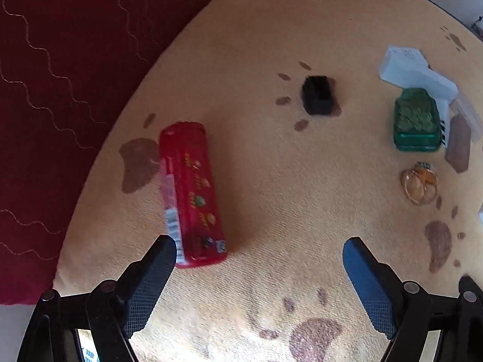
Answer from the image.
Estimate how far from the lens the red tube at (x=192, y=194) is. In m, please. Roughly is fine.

0.14 m.

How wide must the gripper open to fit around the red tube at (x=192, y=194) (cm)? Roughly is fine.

3 cm.

